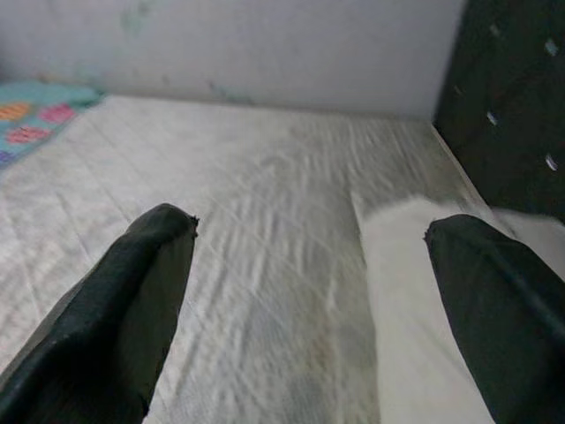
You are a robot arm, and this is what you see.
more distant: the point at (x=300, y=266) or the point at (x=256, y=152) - the point at (x=256, y=152)
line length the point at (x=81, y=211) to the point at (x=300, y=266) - 49.4 centimetres
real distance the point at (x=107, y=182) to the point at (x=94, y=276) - 91.4 centimetres
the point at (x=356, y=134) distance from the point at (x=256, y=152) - 35.3 centimetres
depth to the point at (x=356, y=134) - 117.9 centimetres
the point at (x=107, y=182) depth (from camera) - 88.3 centimetres
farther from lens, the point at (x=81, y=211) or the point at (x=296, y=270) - the point at (x=81, y=211)
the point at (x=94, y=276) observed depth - 6.4 centimetres
